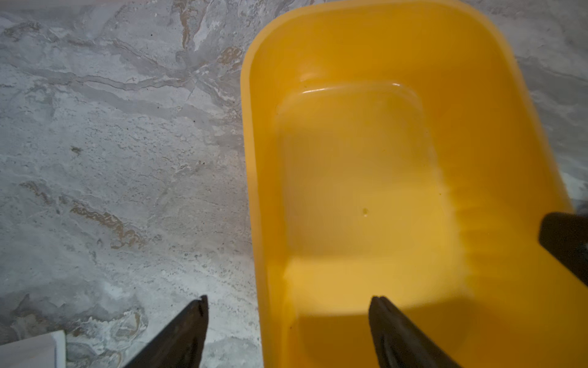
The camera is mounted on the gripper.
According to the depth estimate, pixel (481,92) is 0.13 m from the camera.
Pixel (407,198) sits 0.17 m from the camera.
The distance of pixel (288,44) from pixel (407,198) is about 0.14 m.
